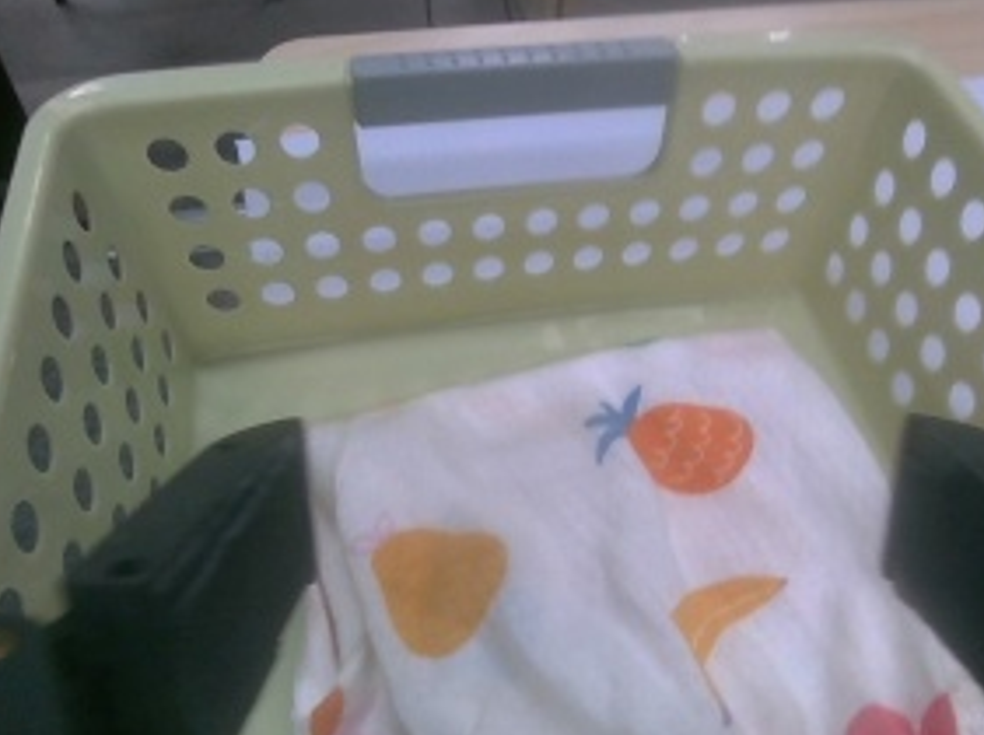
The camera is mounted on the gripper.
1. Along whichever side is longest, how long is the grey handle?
76 millimeters
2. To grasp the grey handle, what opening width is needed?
14 millimeters
